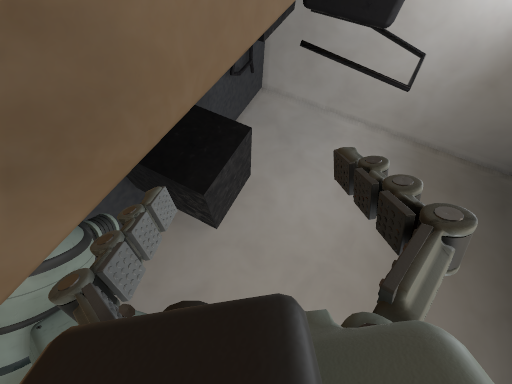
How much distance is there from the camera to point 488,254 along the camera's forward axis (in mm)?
1776

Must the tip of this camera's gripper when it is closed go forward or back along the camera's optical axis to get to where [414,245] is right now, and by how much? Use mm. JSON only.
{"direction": "back", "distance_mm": 83}

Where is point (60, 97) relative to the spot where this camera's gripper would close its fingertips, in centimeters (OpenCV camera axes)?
(-14.8, -6.7, 1.6)

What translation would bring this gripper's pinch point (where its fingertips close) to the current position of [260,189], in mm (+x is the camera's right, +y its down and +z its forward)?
(46, -16, 1838)

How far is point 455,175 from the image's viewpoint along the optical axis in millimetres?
2154

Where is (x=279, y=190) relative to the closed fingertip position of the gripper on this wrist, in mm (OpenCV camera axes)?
(225, -7, 1841)

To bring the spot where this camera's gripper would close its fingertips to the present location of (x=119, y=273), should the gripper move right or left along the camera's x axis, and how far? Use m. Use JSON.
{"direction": "left", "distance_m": 0.057}

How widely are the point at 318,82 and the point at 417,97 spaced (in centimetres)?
95.0

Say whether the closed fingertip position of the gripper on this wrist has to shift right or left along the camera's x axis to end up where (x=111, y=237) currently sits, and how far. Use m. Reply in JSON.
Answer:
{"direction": "left", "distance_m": 0.067}

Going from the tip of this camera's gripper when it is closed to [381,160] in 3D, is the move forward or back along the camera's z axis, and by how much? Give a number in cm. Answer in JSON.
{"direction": "back", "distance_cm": 3.8}

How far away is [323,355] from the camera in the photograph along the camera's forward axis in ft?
0.116

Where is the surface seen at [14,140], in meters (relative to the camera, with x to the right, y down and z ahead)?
(-0.172, -0.037, 0.151)

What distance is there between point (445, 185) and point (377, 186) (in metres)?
2.693

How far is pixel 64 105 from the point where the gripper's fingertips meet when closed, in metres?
0.163

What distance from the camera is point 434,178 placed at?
2.126 m

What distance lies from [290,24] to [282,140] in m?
1.067

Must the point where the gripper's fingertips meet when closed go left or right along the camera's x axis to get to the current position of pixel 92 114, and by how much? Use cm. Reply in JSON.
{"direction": "left", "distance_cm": 14.4}

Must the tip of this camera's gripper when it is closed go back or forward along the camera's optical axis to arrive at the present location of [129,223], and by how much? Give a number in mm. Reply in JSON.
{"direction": "back", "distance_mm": 35}

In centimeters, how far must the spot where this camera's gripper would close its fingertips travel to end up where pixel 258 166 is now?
197.7

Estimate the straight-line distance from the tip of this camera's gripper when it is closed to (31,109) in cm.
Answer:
16.6
